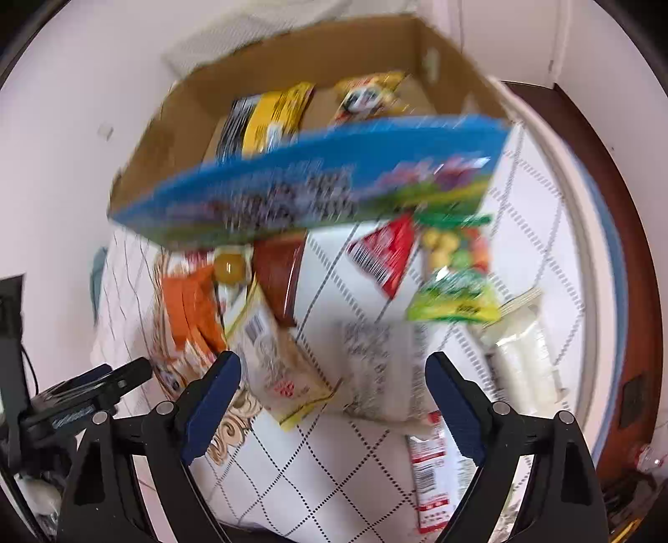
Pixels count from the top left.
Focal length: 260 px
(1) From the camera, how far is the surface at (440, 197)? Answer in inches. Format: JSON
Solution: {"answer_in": 6.8}
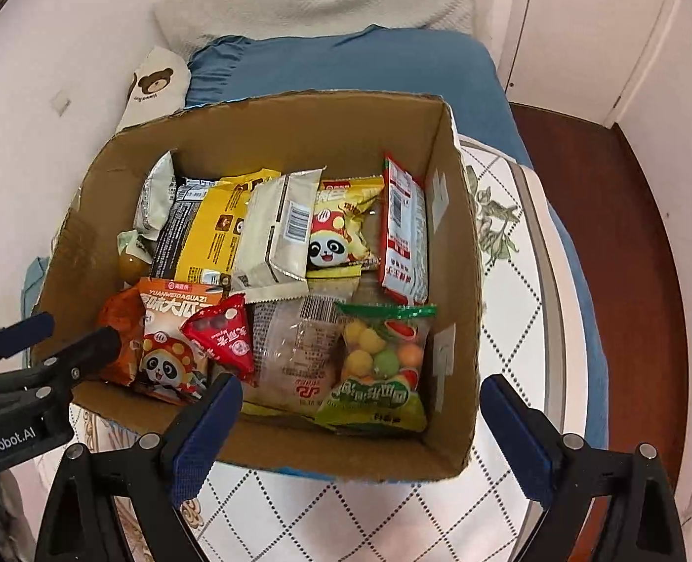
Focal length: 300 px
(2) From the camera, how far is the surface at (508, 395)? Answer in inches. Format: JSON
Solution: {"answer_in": 3.5}
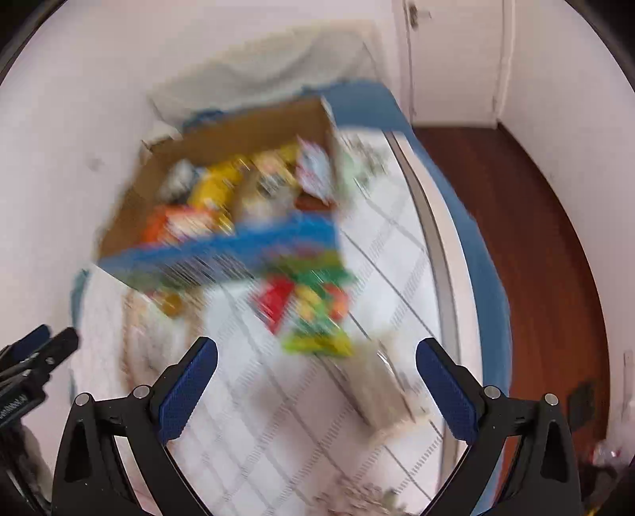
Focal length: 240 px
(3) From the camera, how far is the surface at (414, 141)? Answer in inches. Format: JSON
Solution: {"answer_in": 34.3}
